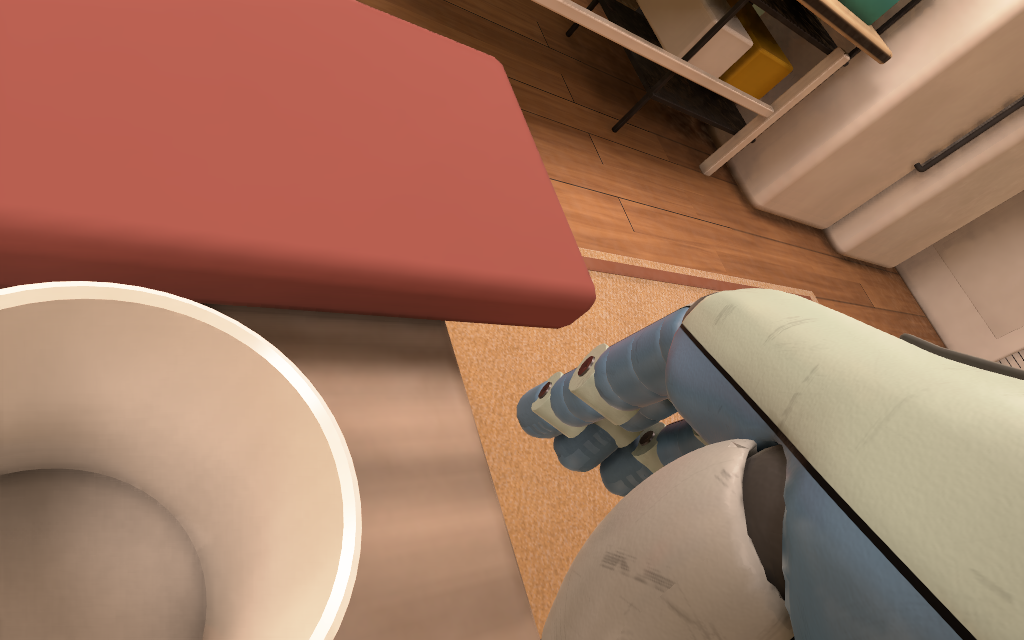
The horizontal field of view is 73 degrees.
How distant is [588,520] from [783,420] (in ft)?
4.459

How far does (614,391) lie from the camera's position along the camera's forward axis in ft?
0.462

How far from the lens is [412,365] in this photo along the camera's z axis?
0.294 meters

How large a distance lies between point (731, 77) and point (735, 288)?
2.612 ft

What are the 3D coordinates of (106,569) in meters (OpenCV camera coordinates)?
(-0.108, 0.067, 0.184)

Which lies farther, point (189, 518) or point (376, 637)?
point (376, 637)

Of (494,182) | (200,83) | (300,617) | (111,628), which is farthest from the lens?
(494,182)

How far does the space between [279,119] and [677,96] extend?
95.17 inches

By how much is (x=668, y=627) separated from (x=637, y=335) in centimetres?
7.0

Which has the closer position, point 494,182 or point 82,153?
point 82,153

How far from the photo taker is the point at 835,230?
3.264m

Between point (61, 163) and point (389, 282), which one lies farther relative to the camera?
point (389, 282)

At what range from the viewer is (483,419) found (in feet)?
4.407

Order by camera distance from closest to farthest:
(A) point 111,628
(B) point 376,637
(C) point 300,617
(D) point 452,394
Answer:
(C) point 300,617 → (A) point 111,628 → (B) point 376,637 → (D) point 452,394

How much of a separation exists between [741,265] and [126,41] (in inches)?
98.70

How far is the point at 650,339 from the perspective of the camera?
129 millimetres

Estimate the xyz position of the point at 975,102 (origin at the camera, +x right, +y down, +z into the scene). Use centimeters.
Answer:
(179.4, -84.2, 266.4)

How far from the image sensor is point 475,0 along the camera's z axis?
7.715 ft

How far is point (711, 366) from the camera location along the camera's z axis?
97 millimetres

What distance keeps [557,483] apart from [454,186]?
1.130 metres

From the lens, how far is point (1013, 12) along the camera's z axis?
224.0cm

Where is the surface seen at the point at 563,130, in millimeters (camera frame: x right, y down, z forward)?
(168, -617, 2242)

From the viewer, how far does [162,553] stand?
0.637ft
